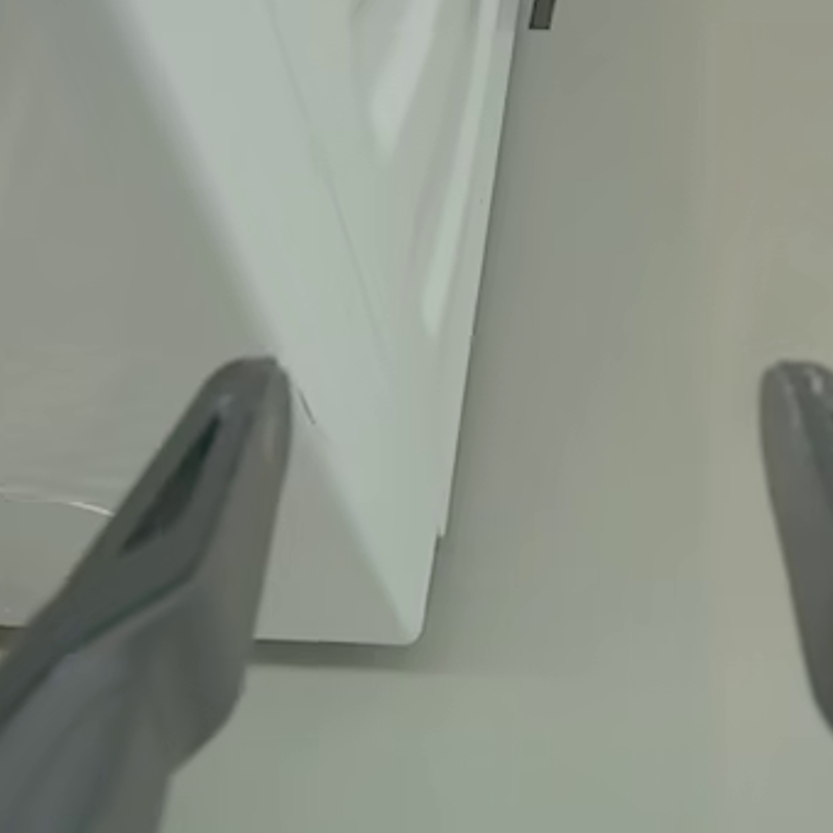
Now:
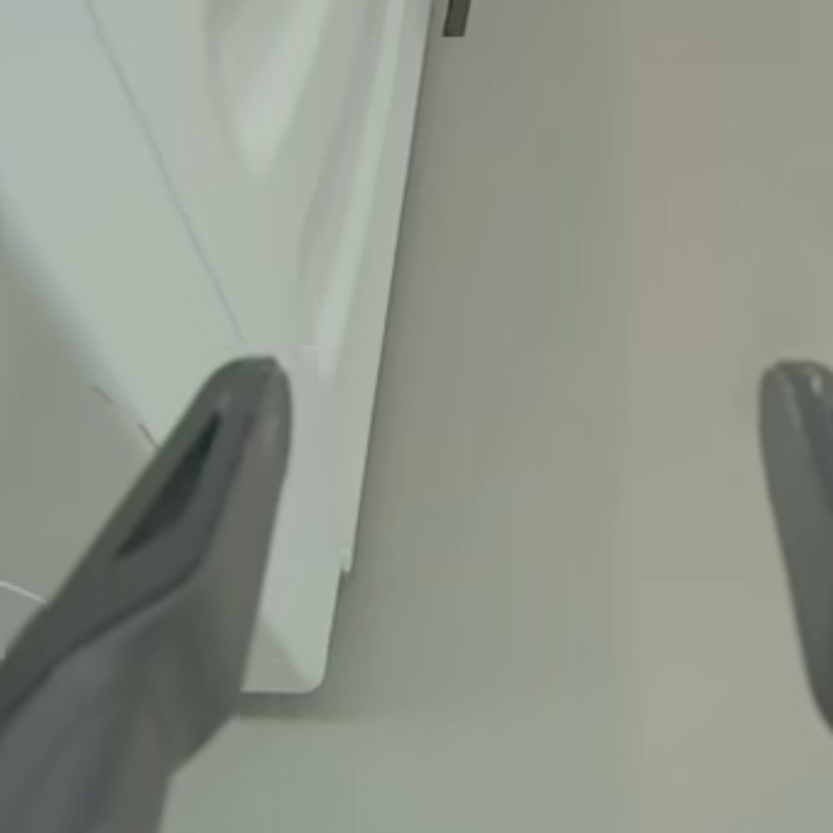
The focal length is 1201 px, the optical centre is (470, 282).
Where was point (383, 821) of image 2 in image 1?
[473, 769]
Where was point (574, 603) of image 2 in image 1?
[656, 572]
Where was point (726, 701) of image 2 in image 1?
[802, 669]
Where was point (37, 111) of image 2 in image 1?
[225, 83]
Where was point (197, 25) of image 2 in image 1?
[342, 10]
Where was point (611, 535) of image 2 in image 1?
[692, 509]
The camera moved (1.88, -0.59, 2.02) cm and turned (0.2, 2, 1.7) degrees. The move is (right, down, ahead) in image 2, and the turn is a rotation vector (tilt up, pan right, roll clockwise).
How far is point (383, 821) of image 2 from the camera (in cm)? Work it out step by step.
In image 1: (473, 769)
Lens distortion: small
With the camera's turn undone = (473, 769) rotated by (-0.2, -2, -1.7) degrees = (446, 774)
Shift in x = 446 − 383 = 63 px
Pixels from centre = 446 − 470 = -24 px
Depth = (focal length × move right − pixels from centre × move ahead) / shift = (1201 × 1.88 − (-24) × 2.02) / 63 = (2257.88 − (-48.48)) / 63 = 2306.36 / 63 = 36.6 cm
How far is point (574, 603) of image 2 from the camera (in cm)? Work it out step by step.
In image 1: (656, 572)
Lens distortion: small
With the camera's turn undone = (656, 572) rotated by (-0.2, -2, -1.7) degrees = (622, 570)
Shift in x = 622 − 574 = 48 px
Pixels from centre = 622 − 470 = 152 px
Depth = (focal length × move right − pixels from centre × move ahead) / shift = (1201 × 1.88 − 152 × 2.02) / 48 = (2257.88 − 307.04) / 48 = 1950.84 / 48 = 40.6 cm
